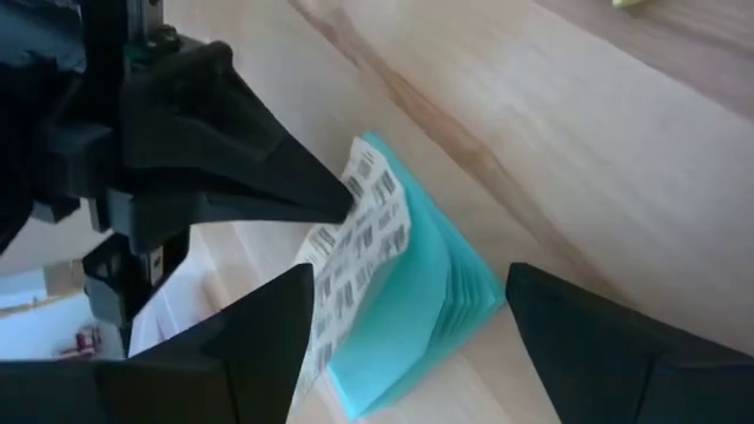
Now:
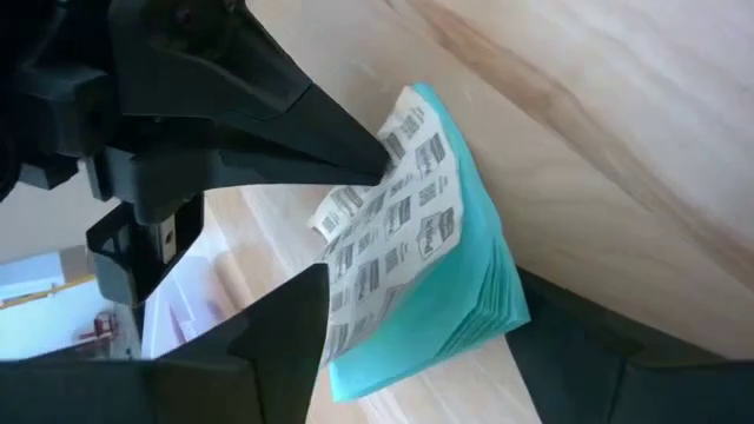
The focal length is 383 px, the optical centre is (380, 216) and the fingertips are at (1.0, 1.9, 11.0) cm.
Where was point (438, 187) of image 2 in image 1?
[391, 212]
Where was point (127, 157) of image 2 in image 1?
[127, 198]
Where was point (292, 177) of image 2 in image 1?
[268, 214]
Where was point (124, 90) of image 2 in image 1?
[127, 146]
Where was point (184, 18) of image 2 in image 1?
[179, 89]
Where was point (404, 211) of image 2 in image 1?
[368, 237]
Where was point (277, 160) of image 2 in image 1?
[255, 201]
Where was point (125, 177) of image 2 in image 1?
[123, 214]
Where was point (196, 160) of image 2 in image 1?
[185, 201]
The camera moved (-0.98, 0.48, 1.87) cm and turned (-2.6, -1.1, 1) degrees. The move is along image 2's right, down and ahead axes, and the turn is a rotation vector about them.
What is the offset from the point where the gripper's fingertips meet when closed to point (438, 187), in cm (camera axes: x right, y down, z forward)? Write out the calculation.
In image 1: (391, 212)
Lens distortion: small
Corrected for the turn = (391, 212) rotated by (2.6, 1.1, -1) degrees = (398, 194)
Disparity in x = 398 − 438 = -40 px
Pixels from centre = 398 − 380 = 18 px
Depth = (focal length × move right − pixels from centre × move ahead) ÷ disparity = (383 × (-0.98) − 18 × 1.87) ÷ (-40) = (-375.34 − 33.66) ÷ (-40) = -409 ÷ (-40) = 10.2 cm
Right of the camera = (x − centre x) × depth ÷ focal length = (438 − 380) × 10.2 ÷ 383 = 1.5 cm
Down from the camera = (y − centre y) × depth ÷ focal length = (187 − 216) × 10.2 ÷ 383 = -0.8 cm
Offset = (right, down, depth) − fingertips = (1.5, -0.8, 10.2) − (1.0, 1.9, 11.0) = (0.5, -2.7, -0.8) cm
Between the fingers? no
